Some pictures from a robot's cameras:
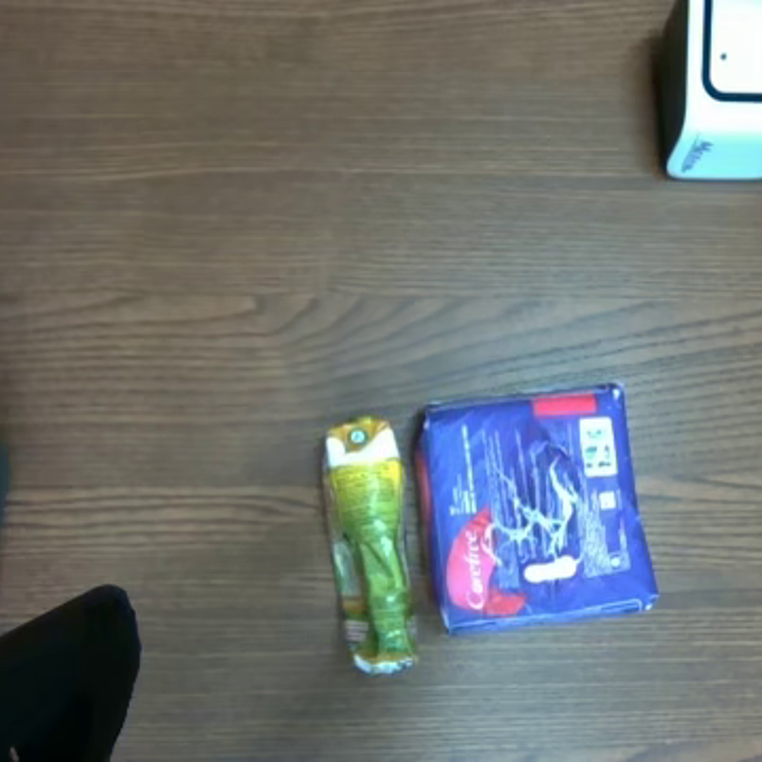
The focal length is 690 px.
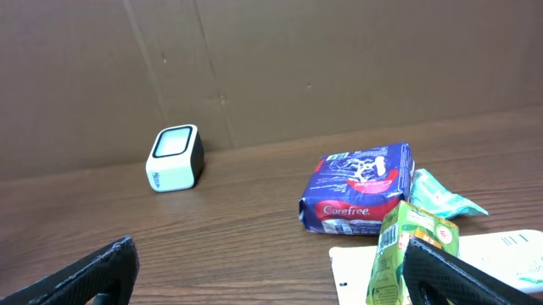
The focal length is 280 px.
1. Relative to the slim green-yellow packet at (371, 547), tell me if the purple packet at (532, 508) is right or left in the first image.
Right
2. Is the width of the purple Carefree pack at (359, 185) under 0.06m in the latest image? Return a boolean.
False
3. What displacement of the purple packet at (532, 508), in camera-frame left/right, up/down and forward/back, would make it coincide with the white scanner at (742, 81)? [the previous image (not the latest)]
Right by 0.138m, up by 0.262m and forward by 0.057m
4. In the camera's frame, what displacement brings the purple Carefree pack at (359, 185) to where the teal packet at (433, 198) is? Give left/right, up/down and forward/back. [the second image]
Right by 0.095m, down by 0.019m and forward by 0.014m
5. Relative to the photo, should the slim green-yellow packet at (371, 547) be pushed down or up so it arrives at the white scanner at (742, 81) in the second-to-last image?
Up
